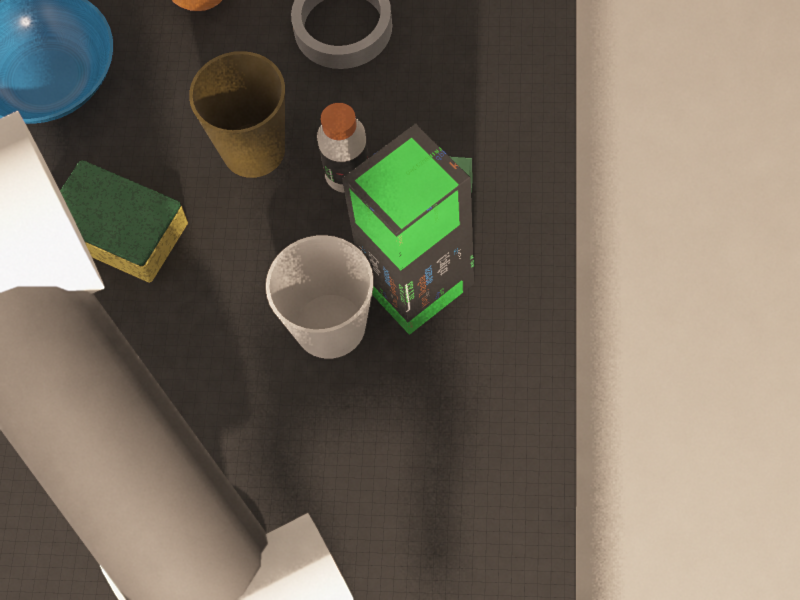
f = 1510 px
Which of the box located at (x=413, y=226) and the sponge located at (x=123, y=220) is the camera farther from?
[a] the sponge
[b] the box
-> [a] the sponge
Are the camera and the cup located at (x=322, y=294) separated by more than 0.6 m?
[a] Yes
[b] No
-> [a] Yes
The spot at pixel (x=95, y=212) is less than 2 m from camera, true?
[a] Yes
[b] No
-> [a] Yes
